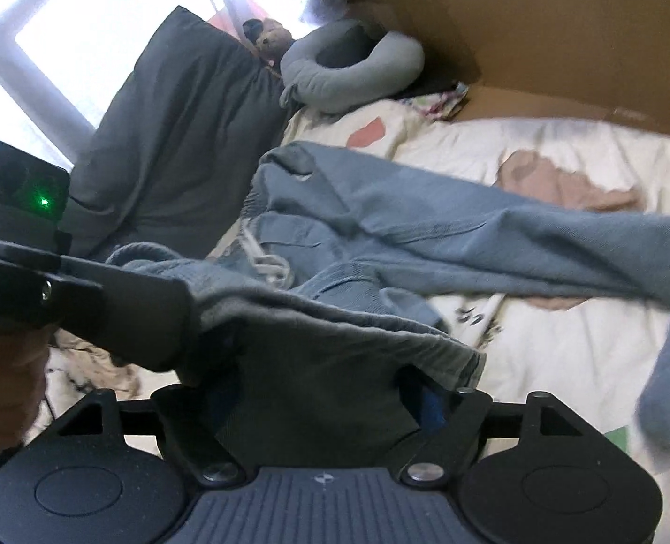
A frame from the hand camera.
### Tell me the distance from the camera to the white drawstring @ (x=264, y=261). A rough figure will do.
488 mm

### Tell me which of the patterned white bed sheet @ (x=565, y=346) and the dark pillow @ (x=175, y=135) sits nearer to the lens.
The patterned white bed sheet

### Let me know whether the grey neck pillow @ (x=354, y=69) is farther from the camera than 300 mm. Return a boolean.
True

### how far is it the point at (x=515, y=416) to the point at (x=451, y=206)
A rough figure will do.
315 mm

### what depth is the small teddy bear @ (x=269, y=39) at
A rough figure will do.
683 mm

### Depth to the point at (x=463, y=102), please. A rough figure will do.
582 mm

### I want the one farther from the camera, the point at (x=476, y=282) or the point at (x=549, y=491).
The point at (x=476, y=282)

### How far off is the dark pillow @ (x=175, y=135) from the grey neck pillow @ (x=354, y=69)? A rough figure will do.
389 mm

